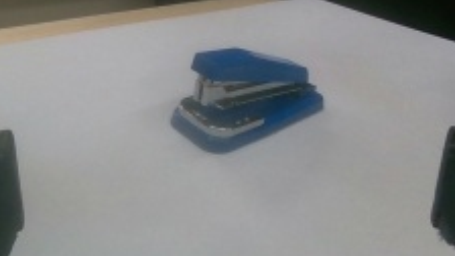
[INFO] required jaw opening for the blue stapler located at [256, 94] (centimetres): 7
